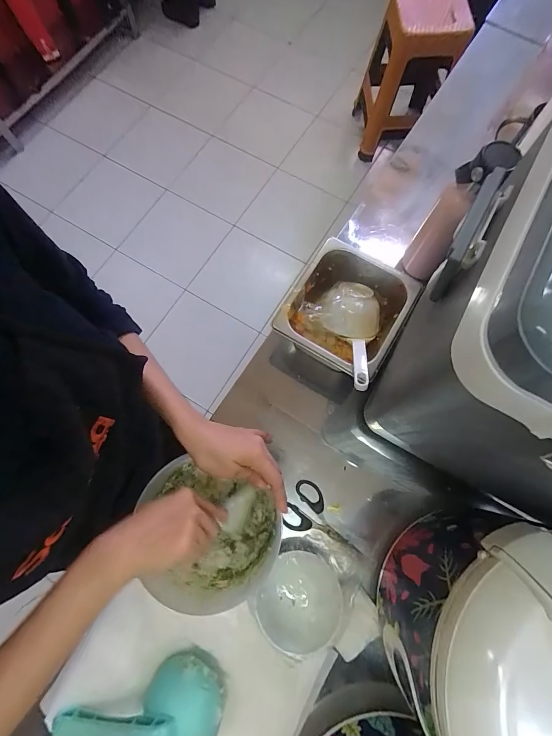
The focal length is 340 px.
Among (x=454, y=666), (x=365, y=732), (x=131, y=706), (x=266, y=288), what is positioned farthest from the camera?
(x=266, y=288)

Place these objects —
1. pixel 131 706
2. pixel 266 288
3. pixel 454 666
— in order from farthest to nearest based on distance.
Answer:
pixel 266 288 → pixel 131 706 → pixel 454 666

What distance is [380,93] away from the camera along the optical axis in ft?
5.891

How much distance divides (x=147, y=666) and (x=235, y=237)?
5.432 feet

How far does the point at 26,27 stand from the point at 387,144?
6.317 feet

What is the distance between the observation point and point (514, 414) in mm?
209

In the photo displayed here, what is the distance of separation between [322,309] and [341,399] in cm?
20.6

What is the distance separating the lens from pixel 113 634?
0.452 m

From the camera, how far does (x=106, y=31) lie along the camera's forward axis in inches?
77.32

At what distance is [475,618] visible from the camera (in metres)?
0.282

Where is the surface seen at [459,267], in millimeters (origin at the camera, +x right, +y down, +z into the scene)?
(157, -85, 287)

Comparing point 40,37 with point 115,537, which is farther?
point 40,37

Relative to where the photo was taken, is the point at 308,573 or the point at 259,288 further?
the point at 259,288

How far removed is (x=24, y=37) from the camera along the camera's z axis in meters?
1.736

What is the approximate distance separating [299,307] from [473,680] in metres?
0.415

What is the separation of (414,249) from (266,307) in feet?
4.132

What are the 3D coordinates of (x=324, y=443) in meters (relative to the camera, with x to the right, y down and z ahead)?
(0.124, 0.194, 0.866)

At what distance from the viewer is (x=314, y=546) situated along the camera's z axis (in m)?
0.450

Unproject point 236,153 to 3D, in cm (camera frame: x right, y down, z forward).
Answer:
(-21.5, -116.5, 182.8)

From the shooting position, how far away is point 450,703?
0.265 metres

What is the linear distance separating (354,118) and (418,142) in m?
1.273

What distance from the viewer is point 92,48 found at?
201.0 cm
